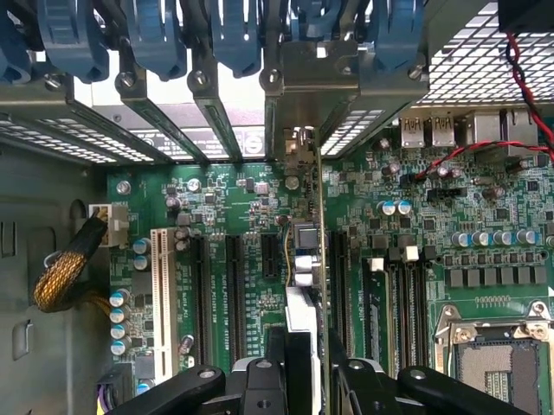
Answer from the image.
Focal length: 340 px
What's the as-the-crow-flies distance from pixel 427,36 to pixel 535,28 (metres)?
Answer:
Approximately 0.025 metres.
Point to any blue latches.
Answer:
238,35
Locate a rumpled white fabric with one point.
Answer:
Not in frame.
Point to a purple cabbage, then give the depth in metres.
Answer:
Not in the image.
